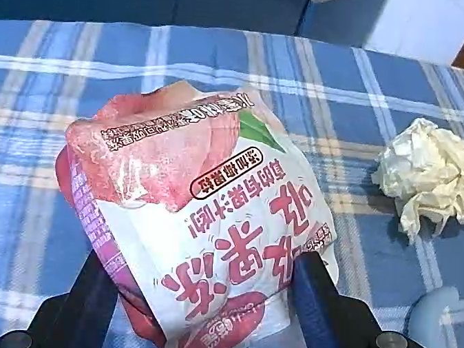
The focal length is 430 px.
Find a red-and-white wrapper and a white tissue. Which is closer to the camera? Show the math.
Red-and-white wrapper: at (193, 193), depth ≈ 10.5 cm
White tissue: at (434, 174), depth ≈ 19.0 cm
Comparison: 10.5 < 19.0
Closer to the camera: red-and-white wrapper
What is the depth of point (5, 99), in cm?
22.7
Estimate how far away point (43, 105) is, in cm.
22.9
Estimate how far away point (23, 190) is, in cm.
19.3
